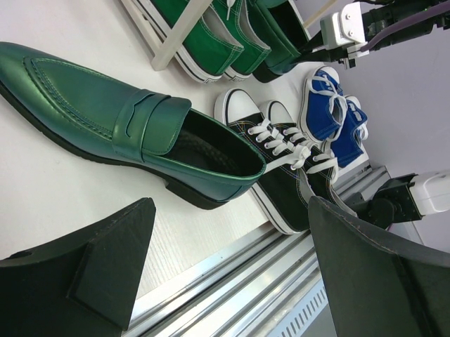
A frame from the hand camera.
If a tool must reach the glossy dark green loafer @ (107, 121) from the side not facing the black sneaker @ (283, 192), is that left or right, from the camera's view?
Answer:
left
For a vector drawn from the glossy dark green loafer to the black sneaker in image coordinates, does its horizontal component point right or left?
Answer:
right
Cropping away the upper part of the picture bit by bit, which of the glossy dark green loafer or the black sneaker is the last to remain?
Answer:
the black sneaker
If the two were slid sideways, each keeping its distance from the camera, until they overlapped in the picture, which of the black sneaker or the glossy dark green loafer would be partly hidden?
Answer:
the black sneaker
